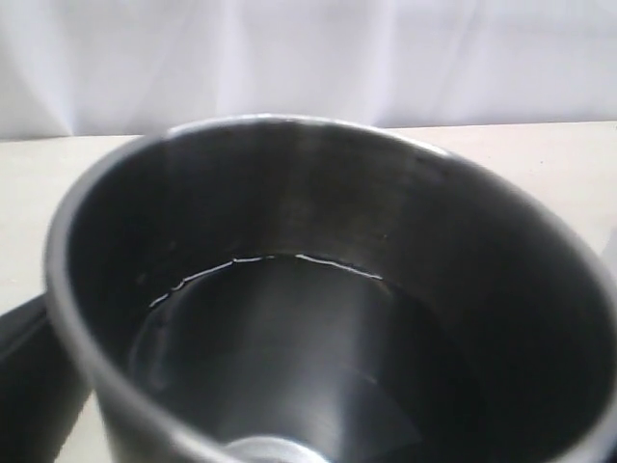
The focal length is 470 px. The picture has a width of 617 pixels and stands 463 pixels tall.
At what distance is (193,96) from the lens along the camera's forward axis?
0.412m

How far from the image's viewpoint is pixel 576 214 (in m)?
0.408

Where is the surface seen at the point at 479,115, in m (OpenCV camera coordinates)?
(0.205, -0.112, 0.565)

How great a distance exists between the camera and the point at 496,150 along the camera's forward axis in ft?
1.653

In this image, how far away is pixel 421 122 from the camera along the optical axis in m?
0.535

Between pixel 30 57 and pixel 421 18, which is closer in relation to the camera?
pixel 30 57

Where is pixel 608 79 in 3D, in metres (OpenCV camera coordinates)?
(0.393, -0.170, 0.624)

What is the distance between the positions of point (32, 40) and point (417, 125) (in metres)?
0.377

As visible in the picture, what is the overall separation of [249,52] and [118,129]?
0.129 m

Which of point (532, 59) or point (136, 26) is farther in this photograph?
point (532, 59)

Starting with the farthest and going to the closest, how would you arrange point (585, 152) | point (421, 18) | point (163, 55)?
point (585, 152) > point (421, 18) > point (163, 55)

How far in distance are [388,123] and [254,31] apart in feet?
0.609

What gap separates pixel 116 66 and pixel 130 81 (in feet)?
0.052

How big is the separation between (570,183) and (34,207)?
454 mm

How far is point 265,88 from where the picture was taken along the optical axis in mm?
436

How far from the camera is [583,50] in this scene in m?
0.576

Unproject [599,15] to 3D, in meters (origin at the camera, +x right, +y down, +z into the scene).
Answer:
(0.338, -0.224, 0.554)

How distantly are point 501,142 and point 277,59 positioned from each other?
0.270 meters

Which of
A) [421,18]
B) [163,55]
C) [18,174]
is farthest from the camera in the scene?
[421,18]

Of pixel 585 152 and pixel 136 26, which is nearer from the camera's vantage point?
pixel 136 26

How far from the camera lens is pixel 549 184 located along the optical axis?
45.1 cm

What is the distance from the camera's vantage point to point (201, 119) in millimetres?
427

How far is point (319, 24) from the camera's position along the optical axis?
422 mm
